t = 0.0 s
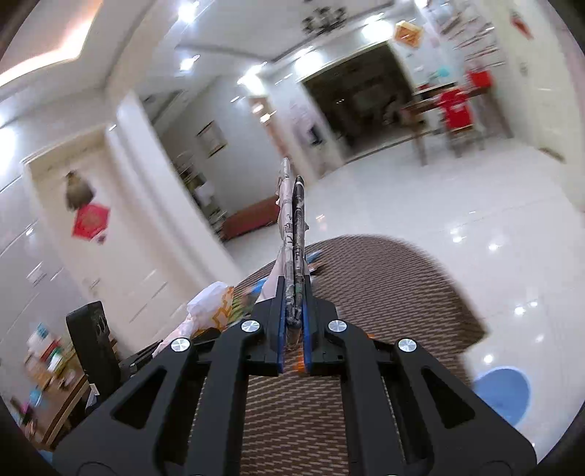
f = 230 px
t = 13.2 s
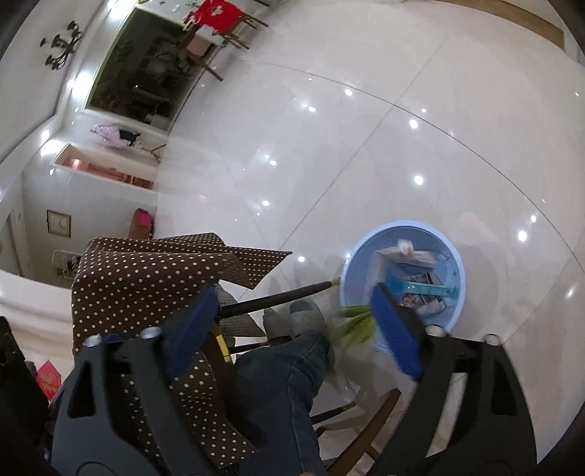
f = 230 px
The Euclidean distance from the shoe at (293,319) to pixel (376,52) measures 4.0 feet.
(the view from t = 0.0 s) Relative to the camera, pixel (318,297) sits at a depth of 1.4 feet.
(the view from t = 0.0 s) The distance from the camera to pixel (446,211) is 5.0 feet.
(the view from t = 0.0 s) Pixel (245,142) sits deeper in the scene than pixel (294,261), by 10.9 feet.
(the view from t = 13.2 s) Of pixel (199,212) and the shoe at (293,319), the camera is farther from pixel (199,212).
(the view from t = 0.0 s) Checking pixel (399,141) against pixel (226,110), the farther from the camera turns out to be pixel (399,141).
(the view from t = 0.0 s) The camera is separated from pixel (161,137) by 12.4 feet.
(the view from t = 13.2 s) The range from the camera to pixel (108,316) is 0.6 feet.
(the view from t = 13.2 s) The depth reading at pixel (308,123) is 3.4 feet.
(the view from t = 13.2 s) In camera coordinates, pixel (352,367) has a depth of 2.1 feet.
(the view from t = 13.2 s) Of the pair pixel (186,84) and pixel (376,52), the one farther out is pixel (186,84).
